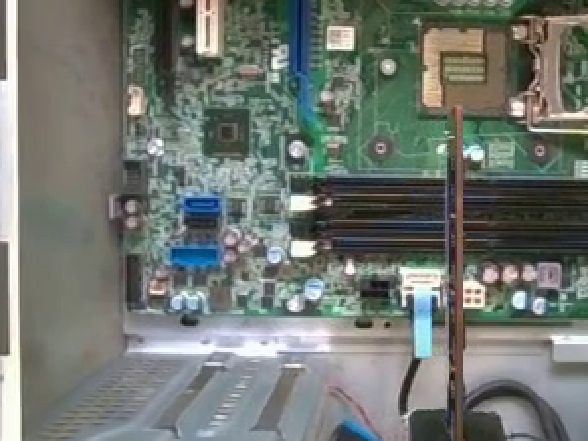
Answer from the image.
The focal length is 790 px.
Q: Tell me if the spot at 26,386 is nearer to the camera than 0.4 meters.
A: Yes.
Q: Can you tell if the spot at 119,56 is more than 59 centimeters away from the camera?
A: No.
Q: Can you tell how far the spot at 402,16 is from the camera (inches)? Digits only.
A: 14.1
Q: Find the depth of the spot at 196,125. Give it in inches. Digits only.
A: 14.7
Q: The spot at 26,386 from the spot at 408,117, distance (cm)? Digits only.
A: 19.5
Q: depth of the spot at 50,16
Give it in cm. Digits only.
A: 30.7
